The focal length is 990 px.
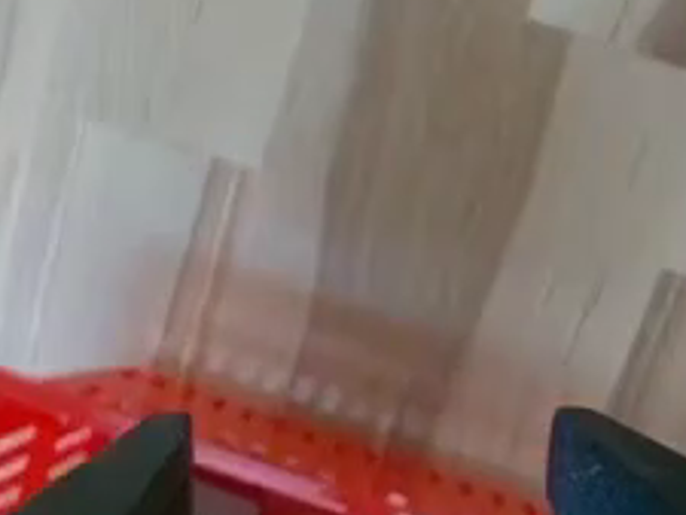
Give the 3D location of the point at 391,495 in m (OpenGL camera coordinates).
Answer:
(0.009, -0.044, -0.183)

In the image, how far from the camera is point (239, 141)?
221mm

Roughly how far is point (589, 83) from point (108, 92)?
106 mm

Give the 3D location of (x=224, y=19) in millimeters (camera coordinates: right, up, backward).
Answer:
(-26, 52, -217)

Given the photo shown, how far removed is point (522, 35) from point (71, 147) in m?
0.10

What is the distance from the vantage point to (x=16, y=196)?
231 mm

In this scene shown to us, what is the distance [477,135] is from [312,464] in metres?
0.08

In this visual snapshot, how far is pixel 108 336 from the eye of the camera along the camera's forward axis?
0.23 metres

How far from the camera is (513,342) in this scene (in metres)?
0.22

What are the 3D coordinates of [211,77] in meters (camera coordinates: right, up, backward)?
(-0.029, 0.040, -0.220)

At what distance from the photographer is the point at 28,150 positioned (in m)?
0.23

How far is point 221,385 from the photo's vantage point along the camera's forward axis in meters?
0.23

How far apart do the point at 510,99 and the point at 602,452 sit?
5.10 inches

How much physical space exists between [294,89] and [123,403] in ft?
0.26

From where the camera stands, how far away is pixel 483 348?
0.22 meters

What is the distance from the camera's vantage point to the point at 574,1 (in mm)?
207

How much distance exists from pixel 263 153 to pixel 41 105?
0.177 feet

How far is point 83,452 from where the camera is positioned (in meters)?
0.21
